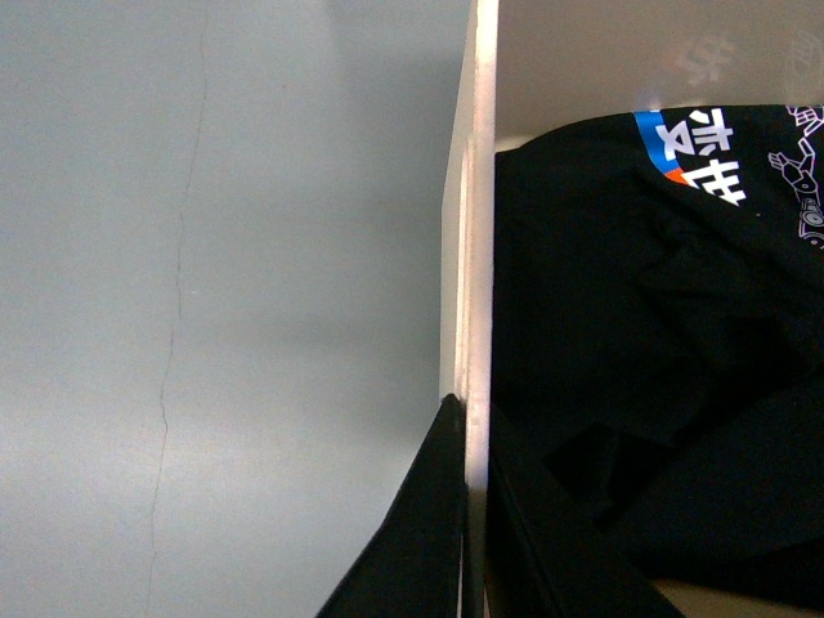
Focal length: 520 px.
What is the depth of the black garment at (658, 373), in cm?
27.7
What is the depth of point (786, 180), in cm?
27.8
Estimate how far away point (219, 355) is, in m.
0.343
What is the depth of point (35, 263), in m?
0.351
